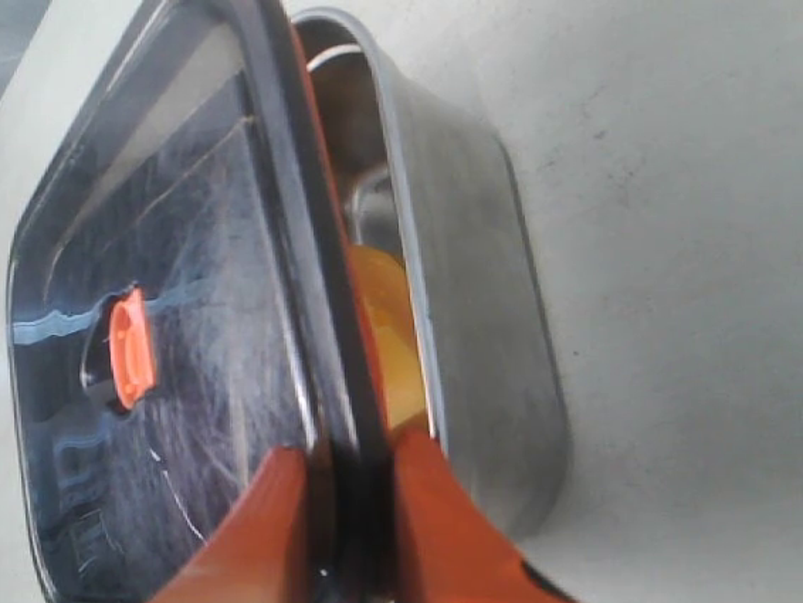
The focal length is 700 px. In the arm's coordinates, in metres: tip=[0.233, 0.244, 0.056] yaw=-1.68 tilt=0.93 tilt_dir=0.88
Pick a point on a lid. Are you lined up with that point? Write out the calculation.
Lid: pixel (179, 213)
Spot straight below the gripper: (474, 489)
Gap right in the image: about -0.061 m
Gap up in the image: about 0.061 m
Image right, in the arm's axes = (cos(yaw), sin(yaw)) = (cos(-1.68), sin(-1.68)) = (-0.109, -0.994)
Image up, in the arm's axes = (-sin(yaw), cos(yaw)) = (0.994, -0.109)
Move = gap right * image right + gap up * image up = -0.061 * (-0.109, -0.994) + 0.061 * (0.994, -0.109) = (0.067, 0.054) m
New position = tip + move = (0.233, 0.244) + (0.067, 0.054) = (0.300, 0.298) m
Length of the move = sqrt(0.067^2 + 0.054^2) = 0.086 m
Lined up (within 0.02 m)? 0.086 >= 0.02, so no
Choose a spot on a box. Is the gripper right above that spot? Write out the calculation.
Box: pixel (490, 283)
Spot straight below the gripper: (474, 489)
Gap right in the image: about -0.013 m (measured in the arm's xy plane; from this camera angle, the point appears right of the landing spot)
Gap up in the image: about 0.046 m
Image right, in the arm's axes = (cos(yaw), sin(yaw)) = (cos(-1.68), sin(-1.68)) = (-0.109, -0.994)
Image up, in the arm's axes = (-sin(yaw), cos(yaw)) = (0.994, -0.109)
Move = gap right * image right + gap up * image up = -0.013 * (-0.109, -0.994) + 0.046 * (0.994, -0.109) = (0.047, 0.008) m
New position = tip + move = (0.233, 0.244) + (0.047, 0.008) = (0.280, 0.252) m
Length of the move = sqrt(0.047^2 + 0.008^2) = 0.048 m
Lined up (within 0.02 m)? 0.048 >= 0.02, so no
